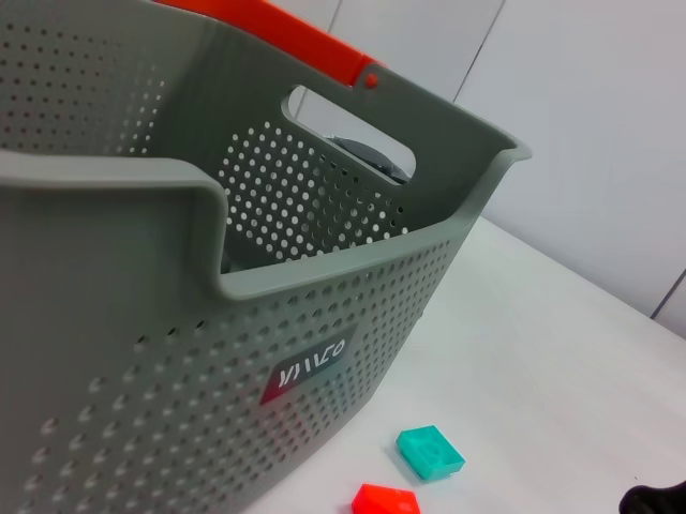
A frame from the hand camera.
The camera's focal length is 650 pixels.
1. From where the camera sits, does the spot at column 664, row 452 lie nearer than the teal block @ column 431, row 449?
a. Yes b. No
b.
